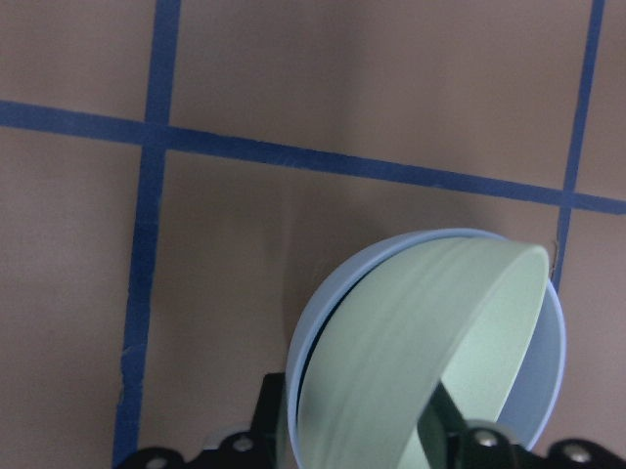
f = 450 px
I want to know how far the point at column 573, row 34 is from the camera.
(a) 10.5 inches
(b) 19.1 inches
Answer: a
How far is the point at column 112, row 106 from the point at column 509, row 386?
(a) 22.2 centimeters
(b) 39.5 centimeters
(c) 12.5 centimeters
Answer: a
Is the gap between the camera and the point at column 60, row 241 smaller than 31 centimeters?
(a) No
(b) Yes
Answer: b
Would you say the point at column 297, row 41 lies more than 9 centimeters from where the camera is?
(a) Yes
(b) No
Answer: a
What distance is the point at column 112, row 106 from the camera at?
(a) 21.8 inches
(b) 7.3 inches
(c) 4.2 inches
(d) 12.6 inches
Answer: b
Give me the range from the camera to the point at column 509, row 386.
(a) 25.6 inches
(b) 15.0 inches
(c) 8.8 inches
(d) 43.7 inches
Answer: c
